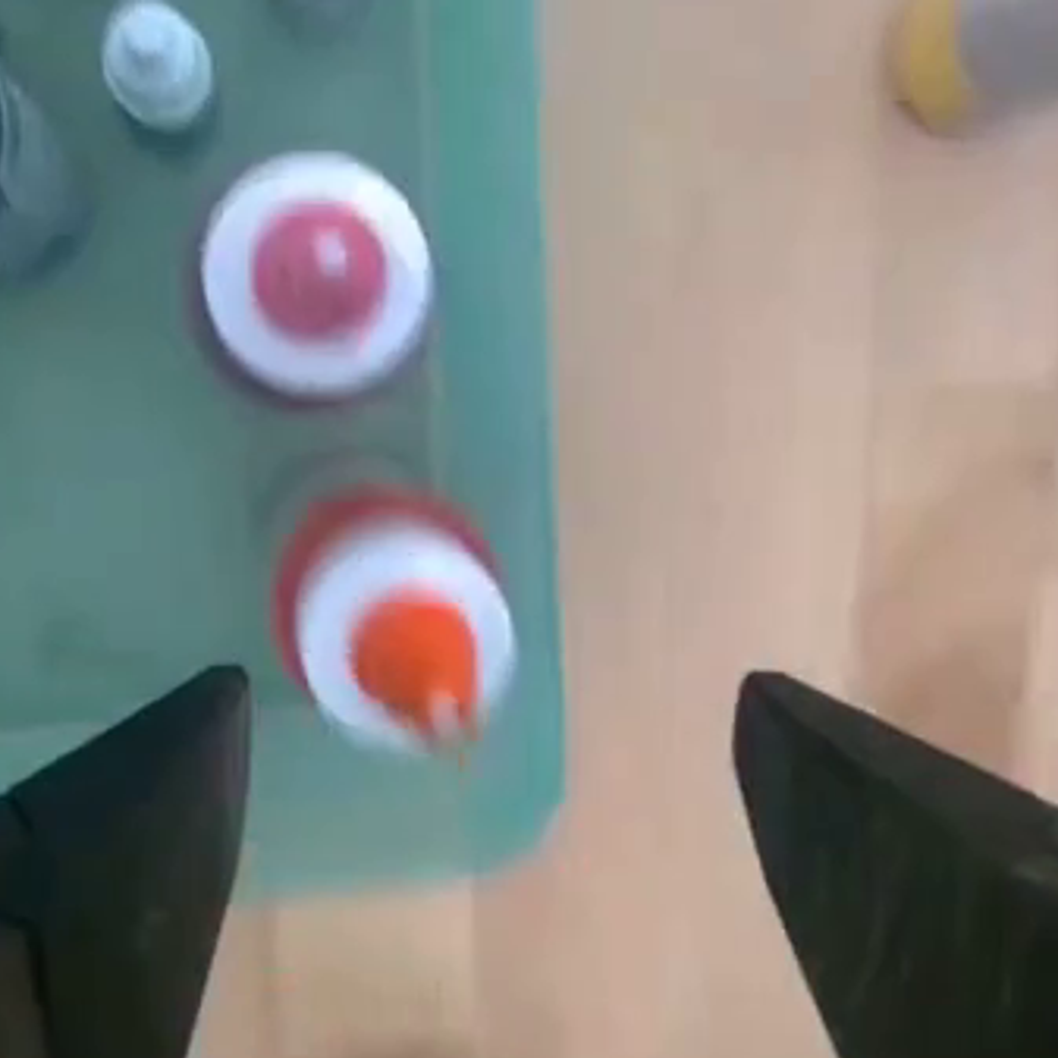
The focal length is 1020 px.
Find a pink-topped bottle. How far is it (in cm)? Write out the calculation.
Location: (315, 280)
Opposite edges: (313, 155), (313, 403)
Apparent size = 403 - 155 = 248 px
Physical size ≈ 3.0 cm
Distance from the camera = focal length * physical size / apparent size = 1020 * 3.0 / 248 = 12.3 cm
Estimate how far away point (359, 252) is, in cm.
11.9
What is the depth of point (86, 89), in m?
0.20
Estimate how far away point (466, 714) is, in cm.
13.2
